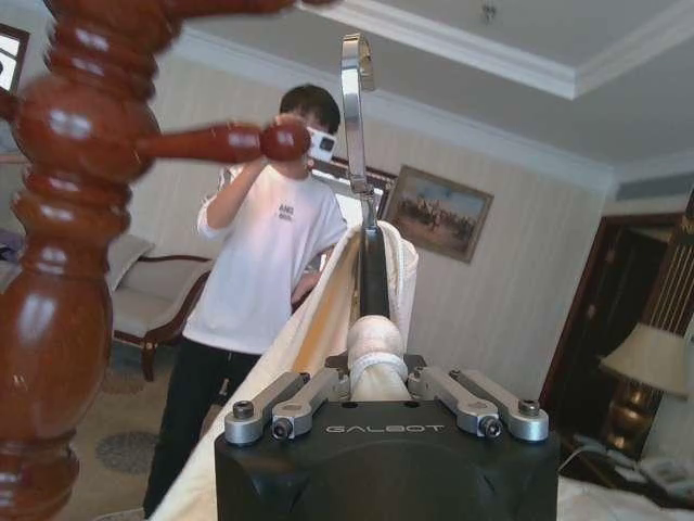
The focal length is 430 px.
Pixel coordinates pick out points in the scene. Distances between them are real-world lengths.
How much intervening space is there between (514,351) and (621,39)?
2447mm

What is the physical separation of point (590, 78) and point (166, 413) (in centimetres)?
265.5

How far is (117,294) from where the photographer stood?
3120mm

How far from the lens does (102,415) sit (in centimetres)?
231.1

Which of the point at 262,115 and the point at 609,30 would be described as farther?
the point at 262,115

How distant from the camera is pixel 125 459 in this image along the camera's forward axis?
202.0 centimetres

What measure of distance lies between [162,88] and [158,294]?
1.640 m

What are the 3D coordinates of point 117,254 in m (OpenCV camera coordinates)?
(-1.791, -0.093, 3.292)

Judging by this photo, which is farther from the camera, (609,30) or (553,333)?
(553,333)

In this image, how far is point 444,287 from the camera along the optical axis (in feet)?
11.835

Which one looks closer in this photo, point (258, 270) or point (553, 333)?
point (258, 270)

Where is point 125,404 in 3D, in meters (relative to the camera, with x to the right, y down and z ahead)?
(-1.309, 0.806, 2.483)

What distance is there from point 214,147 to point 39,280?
15.1 cm

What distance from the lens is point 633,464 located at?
221.5 cm

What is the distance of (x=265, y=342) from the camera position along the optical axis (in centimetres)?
138.9

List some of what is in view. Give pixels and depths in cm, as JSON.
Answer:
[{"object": "dark-red wooden post", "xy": [55, 272], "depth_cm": 28.8}]

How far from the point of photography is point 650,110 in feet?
7.941

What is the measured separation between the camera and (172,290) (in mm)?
3356
